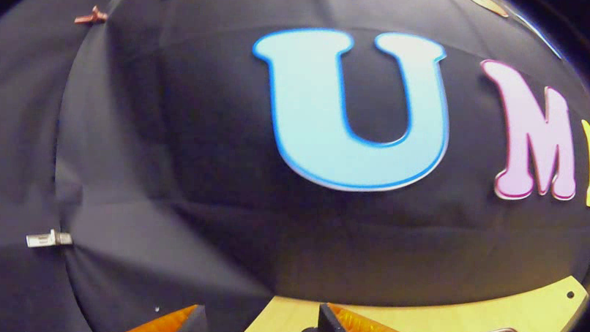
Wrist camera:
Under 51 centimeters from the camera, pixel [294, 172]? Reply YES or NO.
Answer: YES
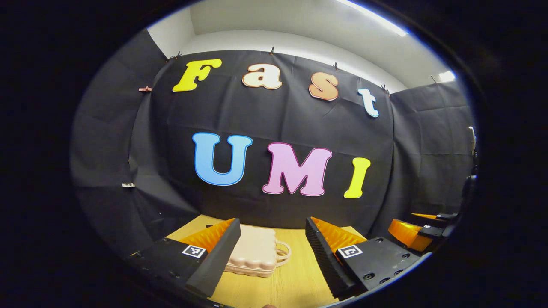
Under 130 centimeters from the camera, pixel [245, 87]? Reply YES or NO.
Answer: YES
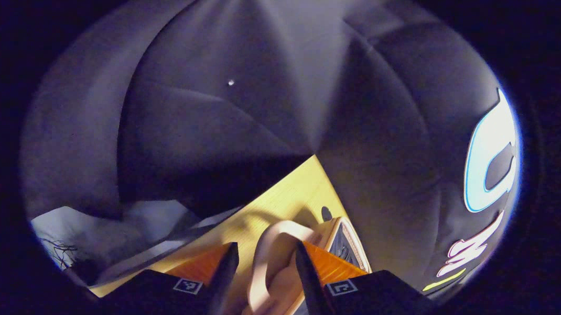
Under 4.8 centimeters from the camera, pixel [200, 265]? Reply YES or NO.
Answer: NO
